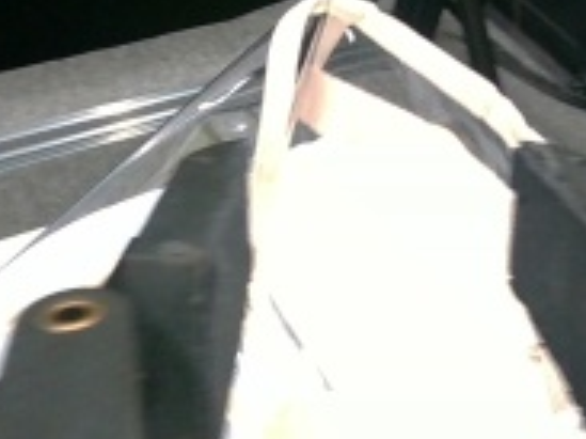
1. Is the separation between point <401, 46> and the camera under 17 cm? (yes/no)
no
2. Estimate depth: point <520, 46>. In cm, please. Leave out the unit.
161.1
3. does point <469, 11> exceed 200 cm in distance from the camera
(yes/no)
no
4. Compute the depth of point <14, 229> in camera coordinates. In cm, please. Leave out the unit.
119.6
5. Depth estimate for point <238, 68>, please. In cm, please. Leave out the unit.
25.9
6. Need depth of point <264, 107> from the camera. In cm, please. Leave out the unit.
26.0
